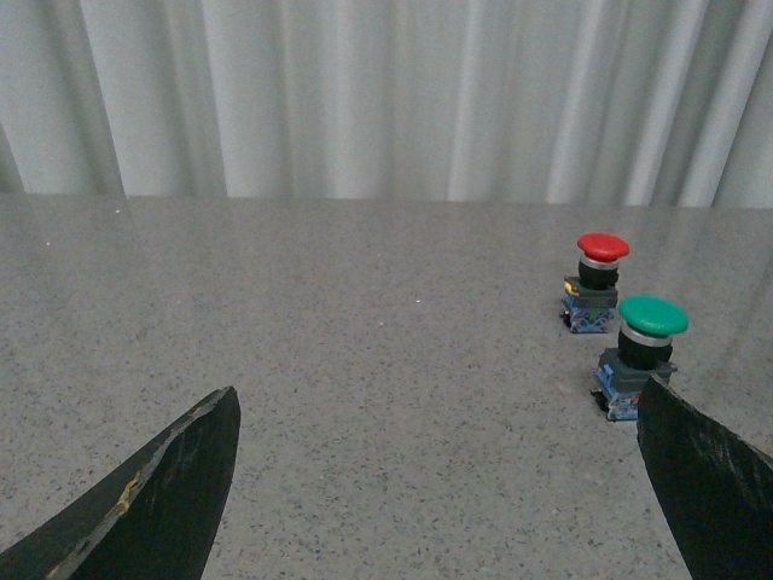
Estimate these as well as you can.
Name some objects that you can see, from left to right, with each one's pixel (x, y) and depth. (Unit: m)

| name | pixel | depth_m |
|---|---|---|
| bottle with red cap | [590, 301] | 0.385 |
| bottle with green cap | [644, 349] | 0.285 |

